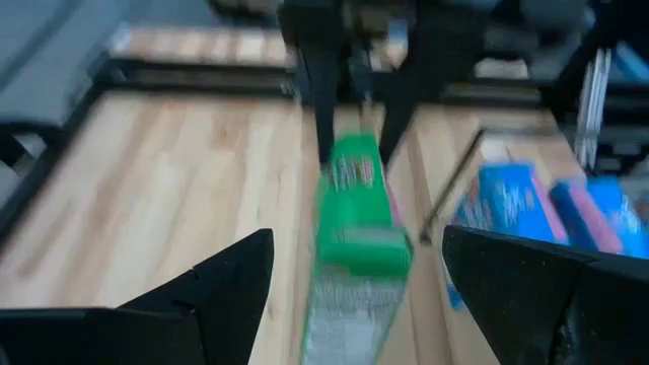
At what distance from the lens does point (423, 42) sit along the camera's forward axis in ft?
0.51

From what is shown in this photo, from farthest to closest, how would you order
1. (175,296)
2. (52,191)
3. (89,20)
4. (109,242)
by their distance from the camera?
(89,20) → (52,191) → (109,242) → (175,296)

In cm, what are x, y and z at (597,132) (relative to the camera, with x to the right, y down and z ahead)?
(42.4, -8.3, 50.9)

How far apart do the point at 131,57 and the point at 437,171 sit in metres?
0.55

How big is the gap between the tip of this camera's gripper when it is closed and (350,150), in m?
0.06

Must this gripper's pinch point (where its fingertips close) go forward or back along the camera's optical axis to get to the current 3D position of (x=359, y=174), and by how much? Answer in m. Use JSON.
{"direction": "forward", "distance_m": 0.037}

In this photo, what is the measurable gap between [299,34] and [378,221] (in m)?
0.10

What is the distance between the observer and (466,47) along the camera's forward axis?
0.509 ft

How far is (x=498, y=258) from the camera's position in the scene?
7.7 cm

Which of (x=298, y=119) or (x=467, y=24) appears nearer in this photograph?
(x=467, y=24)

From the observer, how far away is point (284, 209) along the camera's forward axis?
0.41m

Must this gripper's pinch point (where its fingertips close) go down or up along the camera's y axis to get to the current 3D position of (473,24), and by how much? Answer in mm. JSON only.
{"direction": "up", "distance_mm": 95}

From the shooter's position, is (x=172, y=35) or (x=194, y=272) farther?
(x=172, y=35)

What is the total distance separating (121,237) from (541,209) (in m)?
0.42

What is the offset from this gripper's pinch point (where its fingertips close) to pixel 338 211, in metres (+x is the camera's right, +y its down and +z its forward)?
(-0.006, -0.009, 0.020)

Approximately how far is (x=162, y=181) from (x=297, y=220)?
187 millimetres

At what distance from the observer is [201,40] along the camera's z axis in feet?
2.07

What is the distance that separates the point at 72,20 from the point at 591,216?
2.97 meters

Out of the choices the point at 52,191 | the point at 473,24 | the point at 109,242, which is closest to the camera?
the point at 473,24

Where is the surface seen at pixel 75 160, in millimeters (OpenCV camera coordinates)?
(-345, -34, 445)

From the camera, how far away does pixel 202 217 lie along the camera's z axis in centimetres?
40.1

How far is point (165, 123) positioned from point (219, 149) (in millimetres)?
105

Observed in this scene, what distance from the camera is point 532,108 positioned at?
1.833 feet

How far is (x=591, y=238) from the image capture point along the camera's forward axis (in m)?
0.22

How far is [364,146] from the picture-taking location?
163mm

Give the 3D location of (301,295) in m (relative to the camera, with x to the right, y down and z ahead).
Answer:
(-0.028, 0.118, 0.352)
